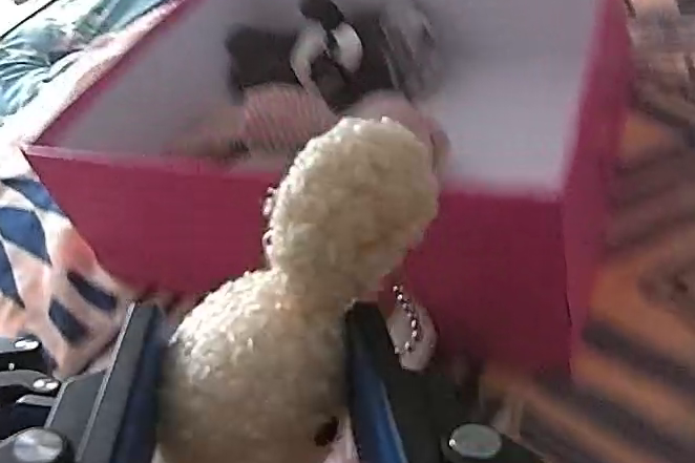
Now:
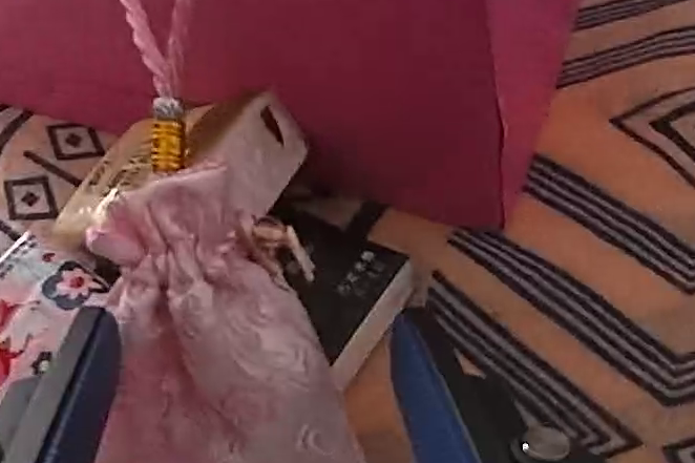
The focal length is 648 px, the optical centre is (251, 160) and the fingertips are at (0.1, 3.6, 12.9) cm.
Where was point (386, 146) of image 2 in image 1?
[485, 322]
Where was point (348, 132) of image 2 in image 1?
[458, 317]
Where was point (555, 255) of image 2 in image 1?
[605, 391]
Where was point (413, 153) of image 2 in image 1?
[504, 326]
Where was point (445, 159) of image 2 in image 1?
[527, 330]
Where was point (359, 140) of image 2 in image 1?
[466, 320]
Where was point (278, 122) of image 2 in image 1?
[419, 325]
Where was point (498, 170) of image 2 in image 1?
[566, 341]
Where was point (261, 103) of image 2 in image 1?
[406, 316]
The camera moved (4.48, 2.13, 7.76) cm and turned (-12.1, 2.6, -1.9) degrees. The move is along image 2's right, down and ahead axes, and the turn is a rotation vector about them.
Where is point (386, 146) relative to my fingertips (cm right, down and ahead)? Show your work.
Match in image 1: (485, 322)
Lens distortion: too large to triangulate
Depth by eye: about 16.7 cm
Right of the camera = (x - centre x) * depth / focal length = (386 - 251) * 16.7 / 648 = 3.5 cm
Down from the camera = (y - centre y) * depth / focal length = (146 - 160) * 16.7 / 648 = -0.4 cm
From the fingertips = (right, down, depth) - fingertips = (3.5, -0.4, 16.7) - (0.1, 3.6, 12.9) = (3.4, -4.0, 3.8) cm
If I closed now, would that point be between the fingertips? no
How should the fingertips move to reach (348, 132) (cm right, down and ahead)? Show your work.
Match in image 1: (458, 317)
Lens distortion: too large to triangulate
Depth by eye: about 17.1 cm
Right of the camera = (x - centre x) * depth / focal length = (348 - 251) * 17.1 / 648 = 2.6 cm
Down from the camera = (y - centre y) * depth / focal length = (132 - 160) * 17.1 / 648 = -0.7 cm
From the fingertips = (right, down, depth) - fingertips = (2.6, -0.7, 17.1) - (0.1, 3.6, 12.9) = (2.5, -4.3, 4.2) cm
If I closed now, would that point be between the fingertips? no
